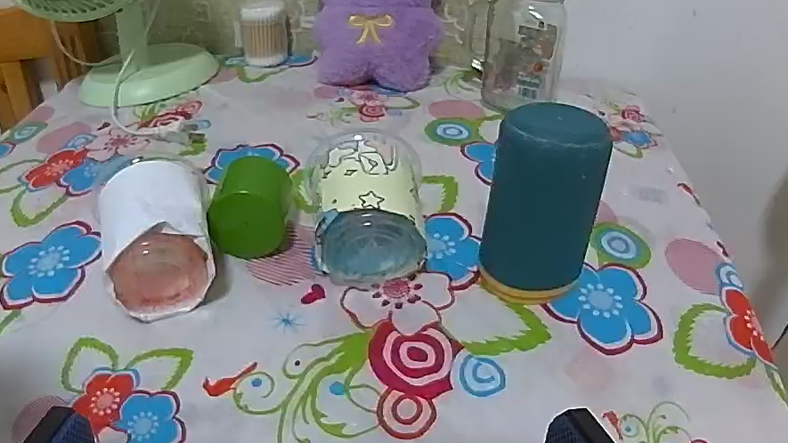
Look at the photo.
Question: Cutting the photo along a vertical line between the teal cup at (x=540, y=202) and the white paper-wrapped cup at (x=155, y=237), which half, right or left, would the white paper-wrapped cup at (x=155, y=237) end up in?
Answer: left

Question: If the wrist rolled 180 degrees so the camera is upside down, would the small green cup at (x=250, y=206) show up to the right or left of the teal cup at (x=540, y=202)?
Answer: right

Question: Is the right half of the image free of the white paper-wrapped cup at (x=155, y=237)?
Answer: yes

